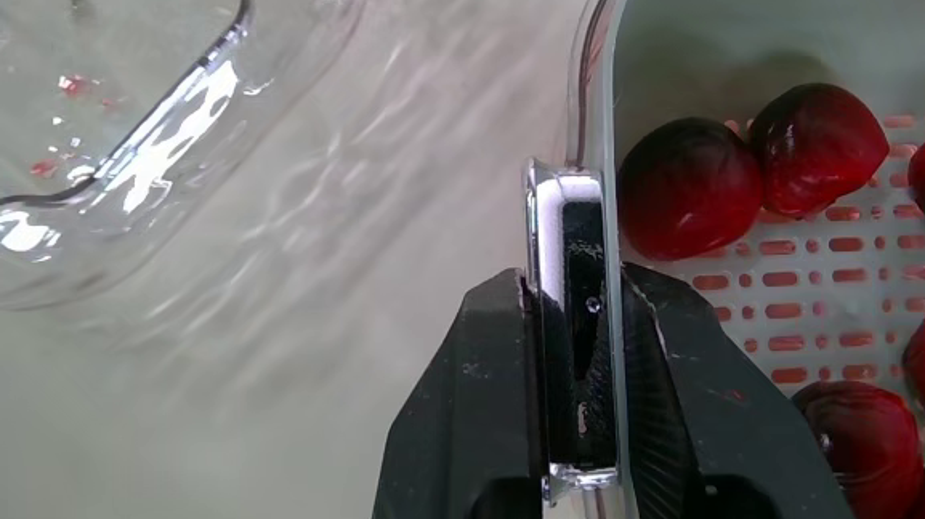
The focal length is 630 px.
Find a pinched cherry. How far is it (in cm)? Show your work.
Location: (690, 186)
Edge pixels: (663, 127), (708, 248)
Size in the image = √((708 - 663)² + (248 - 127)²) = 129 px
Actual size ≈ 2.7 cm
Depth = focal length · actual size / size in the image = 630 · 2.7 / 129 = 13.2 cm
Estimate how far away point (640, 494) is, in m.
0.074
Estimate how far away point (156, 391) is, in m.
0.166
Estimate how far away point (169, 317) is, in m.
0.167
